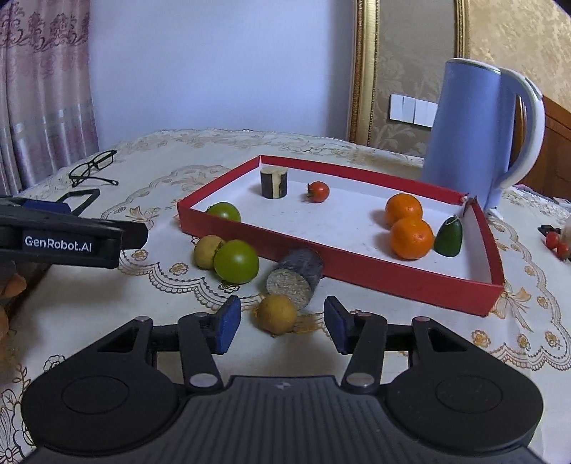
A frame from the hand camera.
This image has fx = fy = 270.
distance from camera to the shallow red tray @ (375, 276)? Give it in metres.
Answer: In camera coordinates, the shallow red tray @ (375, 276) has a depth of 0.198 m.
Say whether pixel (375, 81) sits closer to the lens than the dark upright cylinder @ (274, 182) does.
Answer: No
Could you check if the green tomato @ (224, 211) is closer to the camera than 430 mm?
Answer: Yes
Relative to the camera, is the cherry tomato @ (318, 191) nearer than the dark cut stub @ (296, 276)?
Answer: No
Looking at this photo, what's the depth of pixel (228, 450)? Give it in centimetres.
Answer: In this image, the depth of pixel (228, 450) is roughly 3.6 cm.
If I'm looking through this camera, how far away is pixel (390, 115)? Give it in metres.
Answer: Along the camera's viewing axis, pixel (390, 115) is 0.773 m out.
